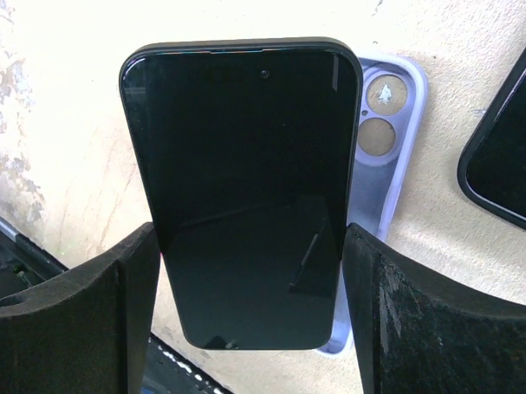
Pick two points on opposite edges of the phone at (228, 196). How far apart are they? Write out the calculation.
Actual size ≈ 6.9 cm
Endpoints: (148, 199), (348, 192)
Apparent size = √((348 − 148)² + (199 − 192)²) = 200 px
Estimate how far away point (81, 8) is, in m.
0.22
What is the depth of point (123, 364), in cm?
10.2
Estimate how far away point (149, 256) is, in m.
0.13
